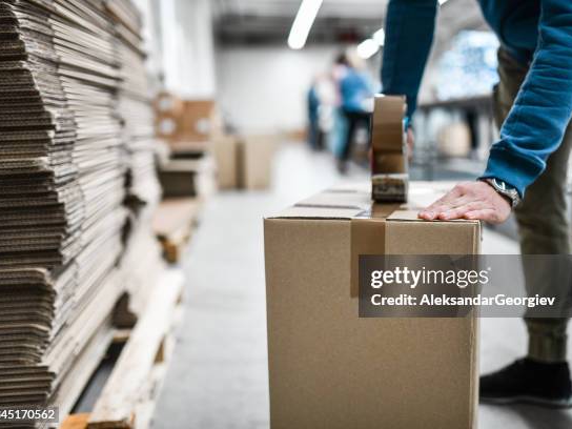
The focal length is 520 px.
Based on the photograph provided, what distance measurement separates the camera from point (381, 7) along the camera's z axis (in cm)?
1407

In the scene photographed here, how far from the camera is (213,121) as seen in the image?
5587 mm

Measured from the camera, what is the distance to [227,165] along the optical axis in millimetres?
6057

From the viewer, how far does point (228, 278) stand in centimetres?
275

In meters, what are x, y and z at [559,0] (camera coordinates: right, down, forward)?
(0.50, -0.39, 0.94)

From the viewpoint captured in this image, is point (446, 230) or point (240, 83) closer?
point (446, 230)

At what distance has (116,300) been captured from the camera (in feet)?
5.60

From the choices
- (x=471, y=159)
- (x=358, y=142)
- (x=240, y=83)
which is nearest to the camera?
(x=471, y=159)

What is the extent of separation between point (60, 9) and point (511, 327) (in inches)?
71.9

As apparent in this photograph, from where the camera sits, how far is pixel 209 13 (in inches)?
528

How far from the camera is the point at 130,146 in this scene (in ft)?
6.52

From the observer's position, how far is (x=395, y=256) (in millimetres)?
905

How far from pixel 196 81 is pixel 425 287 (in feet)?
29.8

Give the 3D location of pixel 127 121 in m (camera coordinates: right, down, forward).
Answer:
(-0.59, -0.35, 1.95)

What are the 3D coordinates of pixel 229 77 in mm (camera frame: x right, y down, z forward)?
(-2028, -4955, 18769)

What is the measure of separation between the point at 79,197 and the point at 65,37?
39 centimetres

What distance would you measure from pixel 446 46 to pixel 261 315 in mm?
9874

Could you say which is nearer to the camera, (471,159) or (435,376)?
(435,376)

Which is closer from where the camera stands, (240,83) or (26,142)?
(26,142)

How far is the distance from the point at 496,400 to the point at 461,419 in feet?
1.77

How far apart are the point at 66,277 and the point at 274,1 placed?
13.3 m

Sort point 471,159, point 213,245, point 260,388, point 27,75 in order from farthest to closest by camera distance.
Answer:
1. point 471,159
2. point 213,245
3. point 260,388
4. point 27,75

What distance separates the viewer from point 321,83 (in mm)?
12465
